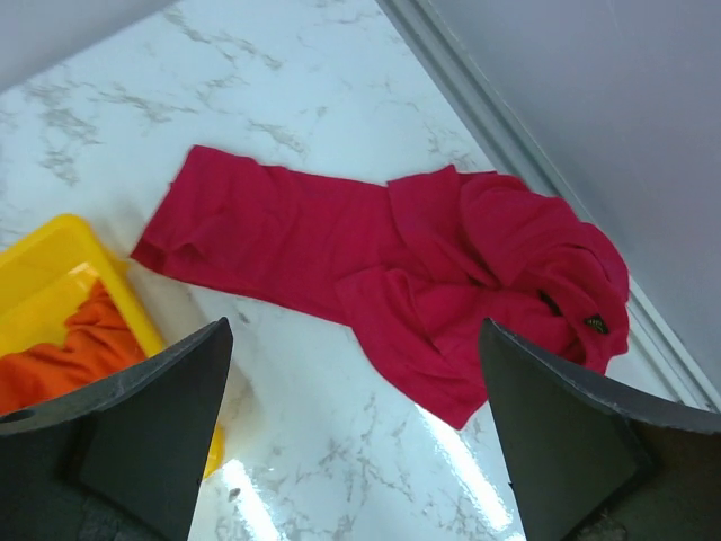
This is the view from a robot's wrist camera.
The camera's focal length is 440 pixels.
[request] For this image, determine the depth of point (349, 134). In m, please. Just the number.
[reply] 0.43
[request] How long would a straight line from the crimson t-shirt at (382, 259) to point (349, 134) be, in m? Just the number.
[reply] 0.13
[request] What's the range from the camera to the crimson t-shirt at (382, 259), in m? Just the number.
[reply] 0.40
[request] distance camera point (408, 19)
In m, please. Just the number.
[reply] 0.48
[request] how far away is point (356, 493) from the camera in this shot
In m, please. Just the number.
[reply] 0.37
